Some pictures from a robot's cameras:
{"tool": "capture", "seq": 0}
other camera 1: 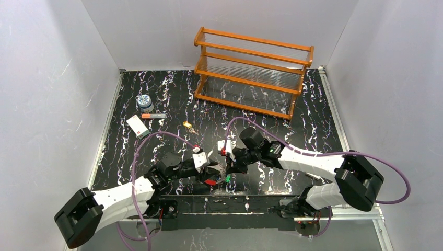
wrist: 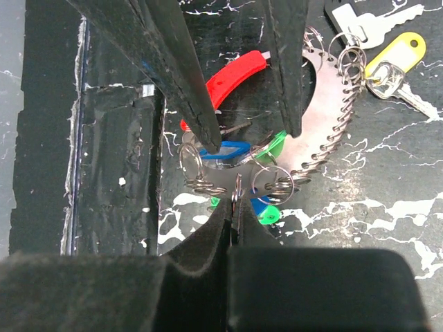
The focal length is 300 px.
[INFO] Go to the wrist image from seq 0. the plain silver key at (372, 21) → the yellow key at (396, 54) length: 3 cm
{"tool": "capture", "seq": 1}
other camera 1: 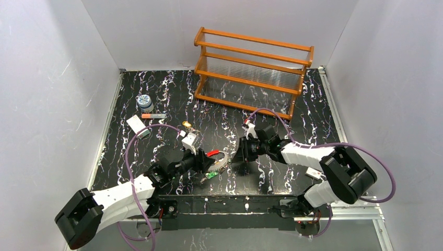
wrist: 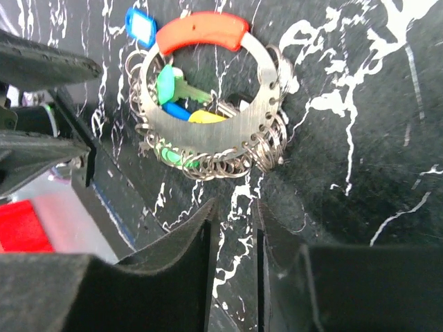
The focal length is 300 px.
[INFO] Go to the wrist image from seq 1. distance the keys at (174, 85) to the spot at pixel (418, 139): 16 cm
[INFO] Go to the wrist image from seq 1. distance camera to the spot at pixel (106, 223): 40 cm
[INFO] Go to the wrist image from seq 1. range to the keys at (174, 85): 22 cm
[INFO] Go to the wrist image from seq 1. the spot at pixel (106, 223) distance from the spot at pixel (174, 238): 33 cm
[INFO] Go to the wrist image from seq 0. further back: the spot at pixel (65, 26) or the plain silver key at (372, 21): the spot at pixel (65, 26)
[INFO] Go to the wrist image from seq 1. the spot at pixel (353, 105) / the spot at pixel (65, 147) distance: 15 cm
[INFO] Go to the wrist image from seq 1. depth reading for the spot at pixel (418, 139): 12 cm
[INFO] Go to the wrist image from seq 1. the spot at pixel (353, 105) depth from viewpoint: 14 cm
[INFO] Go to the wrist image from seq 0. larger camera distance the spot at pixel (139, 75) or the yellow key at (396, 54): the spot at pixel (139, 75)
